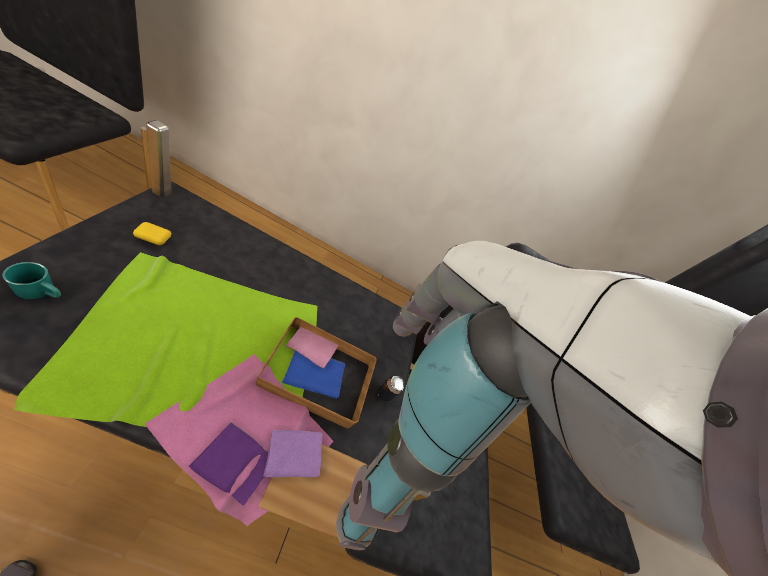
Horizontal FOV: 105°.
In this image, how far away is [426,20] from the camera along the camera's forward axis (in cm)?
151.8

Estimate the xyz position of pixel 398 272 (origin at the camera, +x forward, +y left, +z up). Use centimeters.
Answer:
(263.4, -13.0, 13.9)

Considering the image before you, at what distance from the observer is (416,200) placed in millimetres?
2159

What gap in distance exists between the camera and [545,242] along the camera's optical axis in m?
2.14

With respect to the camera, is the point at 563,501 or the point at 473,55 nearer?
the point at 563,501

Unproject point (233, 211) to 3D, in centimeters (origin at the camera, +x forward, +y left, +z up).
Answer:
(233.3, 119.7, 60.8)

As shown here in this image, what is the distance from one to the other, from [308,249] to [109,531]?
73.94 inches

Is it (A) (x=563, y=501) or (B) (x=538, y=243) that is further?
(B) (x=538, y=243)

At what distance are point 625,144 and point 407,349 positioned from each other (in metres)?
1.72

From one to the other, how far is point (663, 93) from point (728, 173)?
631 mm

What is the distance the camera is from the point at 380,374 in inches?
42.44

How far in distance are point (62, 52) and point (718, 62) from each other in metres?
3.19

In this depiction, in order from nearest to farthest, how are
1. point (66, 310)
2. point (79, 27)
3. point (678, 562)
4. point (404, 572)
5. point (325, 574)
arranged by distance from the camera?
point (66, 310), point (404, 572), point (325, 574), point (79, 27), point (678, 562)

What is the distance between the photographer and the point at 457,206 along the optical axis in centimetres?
211.7

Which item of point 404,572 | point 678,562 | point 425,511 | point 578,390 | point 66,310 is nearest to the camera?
point 578,390

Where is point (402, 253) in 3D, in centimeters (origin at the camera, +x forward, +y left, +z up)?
(249.1, -15.7, 29.3)

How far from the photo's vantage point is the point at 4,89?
4.458 feet

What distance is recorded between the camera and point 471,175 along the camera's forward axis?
195.8cm

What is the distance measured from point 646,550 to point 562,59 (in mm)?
3020

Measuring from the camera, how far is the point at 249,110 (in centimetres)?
201.5

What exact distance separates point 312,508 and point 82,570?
0.99m

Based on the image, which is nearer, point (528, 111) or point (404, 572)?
point (404, 572)

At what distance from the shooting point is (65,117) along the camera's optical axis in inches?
55.91
